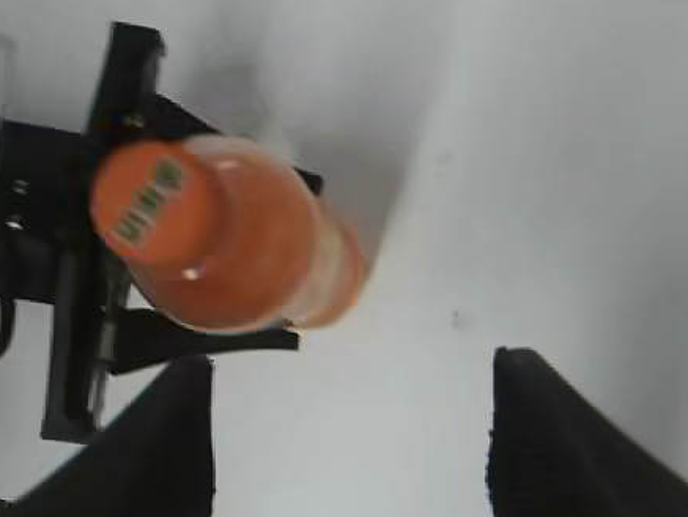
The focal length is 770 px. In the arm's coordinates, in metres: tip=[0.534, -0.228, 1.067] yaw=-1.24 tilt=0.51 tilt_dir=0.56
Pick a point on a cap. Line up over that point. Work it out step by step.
Cap: at (156, 207)
Where the gripper would land: (414, 337)
Offset right in the picture ≈ -0.052 m
Offset up in the picture ≈ 0.040 m
Picture right, in the arm's axes = (cos(yaw), sin(yaw)) = (cos(-1.24), sin(-1.24)) = (0.325, -0.946)
Picture up, in the arm's axes = (-sin(yaw), cos(yaw)) = (0.946, 0.325)
Move = offset right × picture right + offset up × picture up = -0.052 × (0.325, -0.946) + 0.040 × (0.946, 0.325) = (0.021, 0.062) m
Goal = tip + move = (0.534, -0.228) + (0.021, 0.062) = (0.555, -0.166) m
Length of the move = √(0.021² + 0.062²) = 0.065 m
Lined up before moving (within 0.02 m)? 0.065 ≥ 0.02, so no
